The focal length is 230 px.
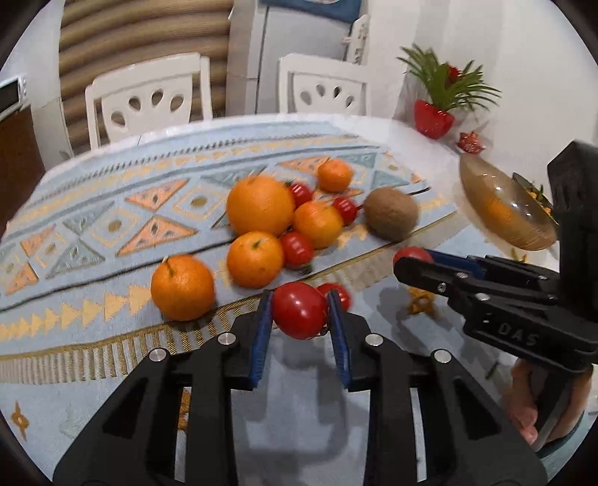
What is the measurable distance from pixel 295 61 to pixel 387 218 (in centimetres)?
61.0

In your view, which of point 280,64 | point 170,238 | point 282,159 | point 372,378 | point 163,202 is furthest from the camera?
point 280,64

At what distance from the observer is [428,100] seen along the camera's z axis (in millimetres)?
681

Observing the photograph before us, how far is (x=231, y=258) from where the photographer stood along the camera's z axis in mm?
157

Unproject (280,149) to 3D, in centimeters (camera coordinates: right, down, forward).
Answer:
(-2.7, -13.6, 32.9)

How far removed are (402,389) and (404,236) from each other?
0.615ft

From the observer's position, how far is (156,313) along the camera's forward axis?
142mm

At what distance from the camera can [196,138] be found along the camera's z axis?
1.178 feet

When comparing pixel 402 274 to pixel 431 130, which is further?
pixel 431 130

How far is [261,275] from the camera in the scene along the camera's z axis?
15.6cm

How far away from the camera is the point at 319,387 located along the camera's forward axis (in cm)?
12.6

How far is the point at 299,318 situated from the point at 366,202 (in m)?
0.159

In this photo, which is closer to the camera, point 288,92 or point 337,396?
point 337,396

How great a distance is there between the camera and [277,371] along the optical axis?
0.131 m

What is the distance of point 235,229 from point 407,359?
0.159 metres

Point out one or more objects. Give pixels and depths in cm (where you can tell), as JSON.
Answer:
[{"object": "counter", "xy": [299, 404], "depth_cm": 11.7}, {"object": "glass bowl", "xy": [501, 209]}, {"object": "red tomato", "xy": [298, 309], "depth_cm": 10.8}]

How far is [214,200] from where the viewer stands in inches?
9.27

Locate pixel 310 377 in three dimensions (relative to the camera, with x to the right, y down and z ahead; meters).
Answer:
(0.008, 0.089, 0.131)
